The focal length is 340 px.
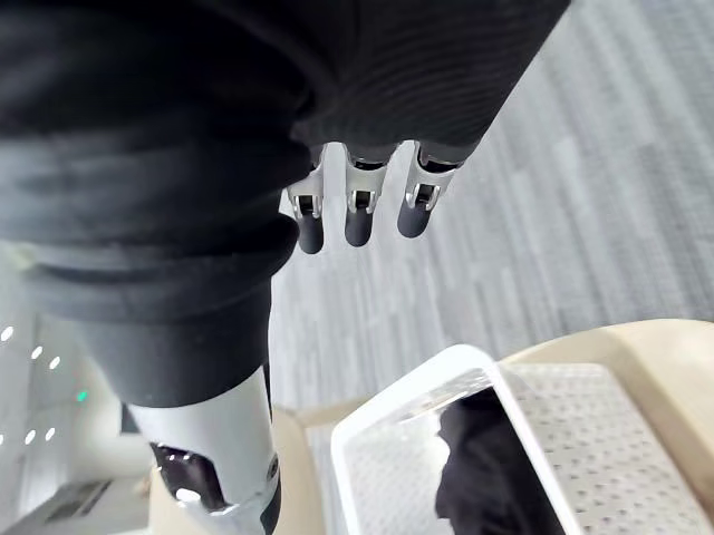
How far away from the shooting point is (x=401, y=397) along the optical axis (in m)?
0.34

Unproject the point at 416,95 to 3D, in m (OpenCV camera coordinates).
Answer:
(0.014, -0.036, 0.065)

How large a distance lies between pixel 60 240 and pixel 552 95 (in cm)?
86.6

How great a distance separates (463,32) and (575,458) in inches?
9.38

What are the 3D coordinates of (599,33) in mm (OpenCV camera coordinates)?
(457, -447, 598)

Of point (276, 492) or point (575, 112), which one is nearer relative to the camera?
point (276, 492)

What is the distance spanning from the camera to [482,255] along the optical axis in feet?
2.77

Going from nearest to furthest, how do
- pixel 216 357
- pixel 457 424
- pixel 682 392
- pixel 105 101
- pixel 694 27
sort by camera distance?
pixel 105 101 < pixel 216 357 < pixel 682 392 < pixel 457 424 < pixel 694 27

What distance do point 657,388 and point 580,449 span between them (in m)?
0.07

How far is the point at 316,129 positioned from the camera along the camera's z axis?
64mm

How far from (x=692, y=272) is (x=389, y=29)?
0.68 metres

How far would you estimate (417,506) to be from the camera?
0.37m

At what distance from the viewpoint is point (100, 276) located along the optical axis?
48mm

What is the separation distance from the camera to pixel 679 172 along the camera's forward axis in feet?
1.67

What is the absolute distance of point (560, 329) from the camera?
0.68m

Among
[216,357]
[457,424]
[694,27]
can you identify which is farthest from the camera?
[694,27]

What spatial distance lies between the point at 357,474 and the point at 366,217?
12.82 inches

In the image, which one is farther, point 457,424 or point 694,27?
point 694,27

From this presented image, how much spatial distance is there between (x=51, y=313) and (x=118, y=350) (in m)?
0.01

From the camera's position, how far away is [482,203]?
840 mm

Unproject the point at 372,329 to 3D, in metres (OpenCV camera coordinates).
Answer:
(0.098, 0.189, 1.313)

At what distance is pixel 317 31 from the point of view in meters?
0.04
